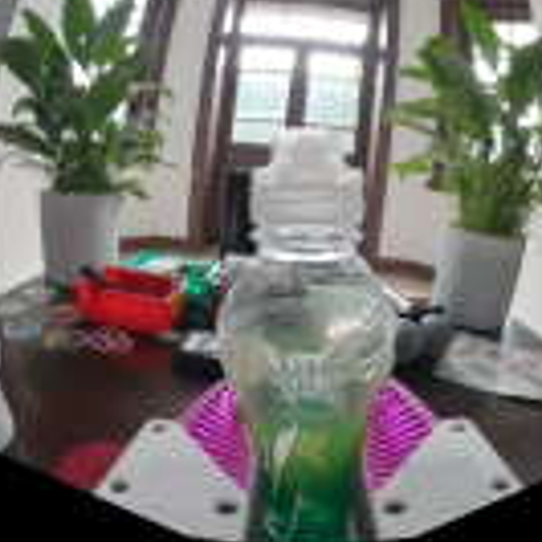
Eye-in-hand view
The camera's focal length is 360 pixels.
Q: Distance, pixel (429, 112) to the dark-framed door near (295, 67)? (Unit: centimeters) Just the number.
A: 315.3
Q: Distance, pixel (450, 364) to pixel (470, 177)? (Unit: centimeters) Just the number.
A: 31.2
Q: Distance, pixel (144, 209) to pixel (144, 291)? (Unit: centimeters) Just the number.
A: 324.3
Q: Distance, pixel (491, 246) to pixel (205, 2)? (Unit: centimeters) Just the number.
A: 374.3
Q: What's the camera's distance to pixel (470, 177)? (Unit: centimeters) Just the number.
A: 50.9
